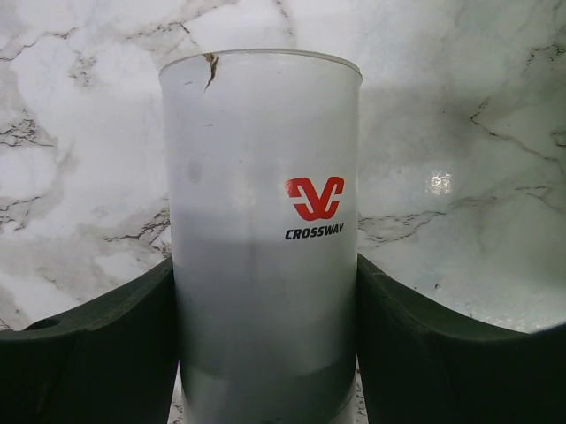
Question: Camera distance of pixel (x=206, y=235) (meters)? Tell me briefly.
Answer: The z-distance from the camera to pixel (x=206, y=235) is 0.096 m.

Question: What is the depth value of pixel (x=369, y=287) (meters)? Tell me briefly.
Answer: Seen from the camera, pixel (x=369, y=287) lies at a depth of 0.108 m.

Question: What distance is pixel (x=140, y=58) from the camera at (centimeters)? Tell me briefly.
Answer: Along the camera's viewing axis, pixel (x=140, y=58) is 15.8 cm out.

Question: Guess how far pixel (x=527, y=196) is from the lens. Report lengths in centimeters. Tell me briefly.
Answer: The range from the camera to pixel (x=527, y=196) is 14.1 cm.

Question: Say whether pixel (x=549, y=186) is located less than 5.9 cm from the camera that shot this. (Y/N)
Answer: N

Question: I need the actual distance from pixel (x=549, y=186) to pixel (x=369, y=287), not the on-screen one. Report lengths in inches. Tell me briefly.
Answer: In the real scene, pixel (x=549, y=186) and pixel (x=369, y=287) are separated by 3.7 in, point to point.

